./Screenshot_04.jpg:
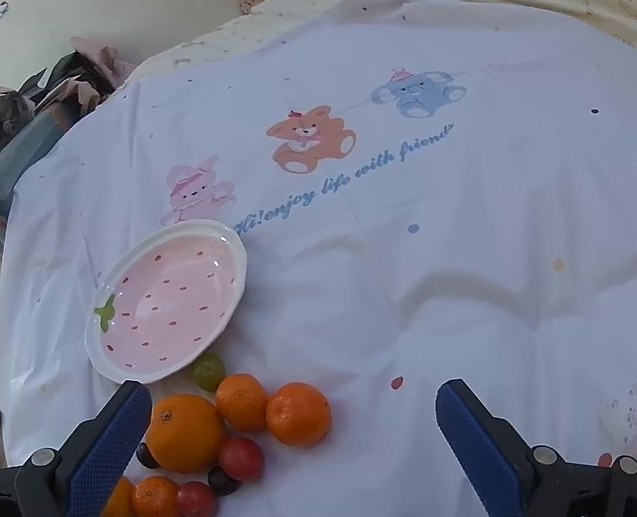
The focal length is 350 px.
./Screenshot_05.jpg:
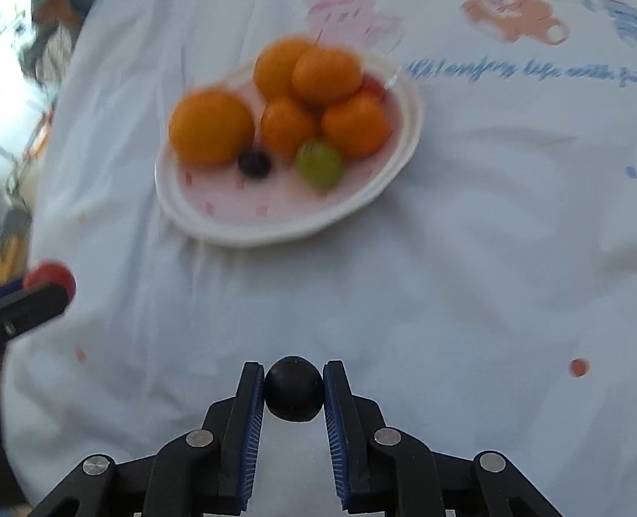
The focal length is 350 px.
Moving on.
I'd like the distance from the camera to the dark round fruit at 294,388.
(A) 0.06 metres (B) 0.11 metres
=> B
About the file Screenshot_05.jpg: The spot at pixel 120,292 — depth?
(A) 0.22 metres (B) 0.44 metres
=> A
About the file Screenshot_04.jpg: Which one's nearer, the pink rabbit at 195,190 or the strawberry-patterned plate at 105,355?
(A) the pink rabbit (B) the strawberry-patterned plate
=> B
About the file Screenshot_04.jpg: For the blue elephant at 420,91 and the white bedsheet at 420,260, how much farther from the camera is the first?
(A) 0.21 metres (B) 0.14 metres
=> B
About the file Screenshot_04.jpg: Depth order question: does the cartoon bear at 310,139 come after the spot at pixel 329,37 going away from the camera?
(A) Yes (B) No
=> B
